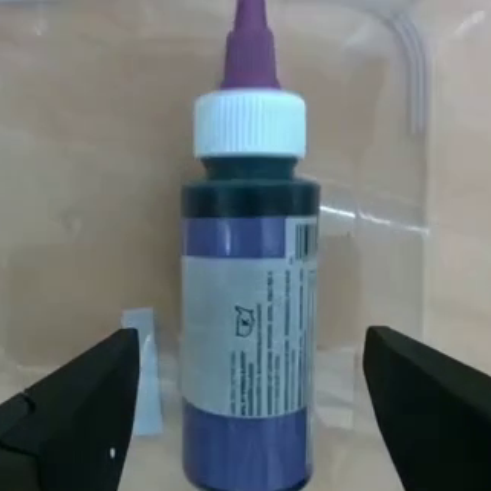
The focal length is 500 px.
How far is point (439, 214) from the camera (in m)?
0.154
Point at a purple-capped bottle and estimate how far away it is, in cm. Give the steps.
Location: (251, 207)
Endpoints: (183, 248), (315, 249)
Size in the image = √((315 - 183)² + (249 - 248)²) = 132 px
True size ≈ 3.2 cm
Distance = focal length × true size / size in the image = 500 × 3.2 / 132 = 12.1 cm
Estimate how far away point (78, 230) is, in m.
0.145
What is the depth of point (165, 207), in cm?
14.6
